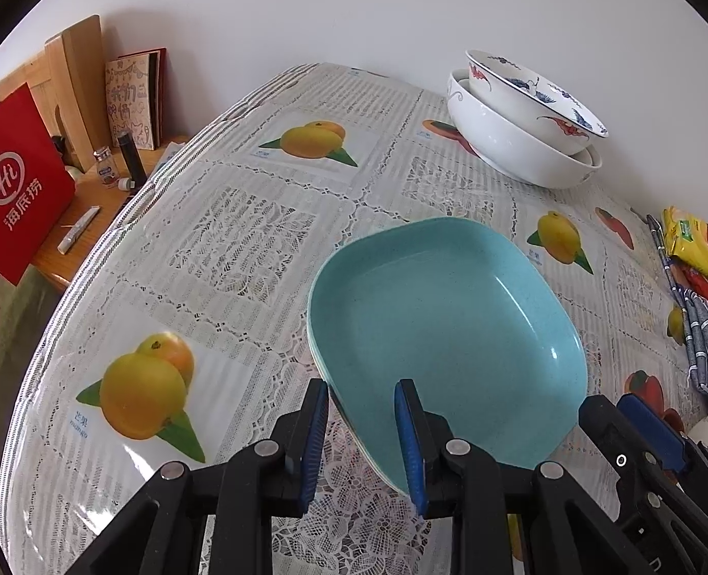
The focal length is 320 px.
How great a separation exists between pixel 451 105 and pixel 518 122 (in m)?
0.072

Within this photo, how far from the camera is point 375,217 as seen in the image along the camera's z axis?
0.729ft

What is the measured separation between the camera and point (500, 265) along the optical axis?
0.185 m

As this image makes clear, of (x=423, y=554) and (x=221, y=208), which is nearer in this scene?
(x=423, y=554)

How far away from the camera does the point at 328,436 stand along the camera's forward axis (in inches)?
5.67

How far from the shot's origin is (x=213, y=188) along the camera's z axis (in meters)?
0.217

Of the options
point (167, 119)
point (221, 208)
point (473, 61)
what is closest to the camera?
point (221, 208)

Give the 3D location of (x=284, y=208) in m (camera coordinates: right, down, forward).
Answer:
(-0.049, -0.056, 0.215)

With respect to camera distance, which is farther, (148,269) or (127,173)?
(127,173)

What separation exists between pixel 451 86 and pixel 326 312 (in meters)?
0.272

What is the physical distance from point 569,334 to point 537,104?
0.654 feet

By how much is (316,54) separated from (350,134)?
238mm

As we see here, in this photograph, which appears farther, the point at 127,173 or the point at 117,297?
the point at 127,173

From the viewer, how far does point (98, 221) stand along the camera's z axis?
38.9 centimetres

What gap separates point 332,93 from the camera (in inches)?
12.94

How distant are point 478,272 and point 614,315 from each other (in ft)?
0.579

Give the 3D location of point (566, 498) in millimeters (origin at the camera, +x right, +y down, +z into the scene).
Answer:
(50, 48, 48)

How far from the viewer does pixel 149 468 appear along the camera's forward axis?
4.51 inches

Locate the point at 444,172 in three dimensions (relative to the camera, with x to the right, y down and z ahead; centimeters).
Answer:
(8.3, -10.8, 27.1)

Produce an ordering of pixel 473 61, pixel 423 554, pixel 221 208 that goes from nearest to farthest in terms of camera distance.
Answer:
pixel 423 554
pixel 221 208
pixel 473 61

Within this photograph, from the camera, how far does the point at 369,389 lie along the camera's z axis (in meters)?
0.143

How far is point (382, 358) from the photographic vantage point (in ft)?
0.504

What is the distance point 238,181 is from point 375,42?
319 millimetres
